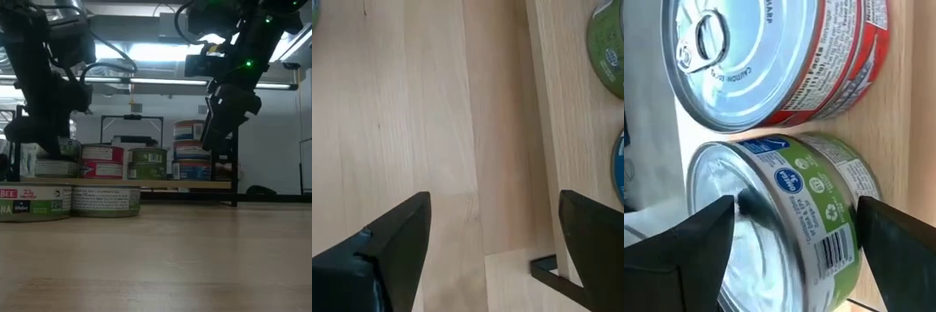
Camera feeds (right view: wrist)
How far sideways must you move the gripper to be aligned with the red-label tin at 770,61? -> 1.1 centimeters to the left
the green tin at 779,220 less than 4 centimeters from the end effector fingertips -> yes
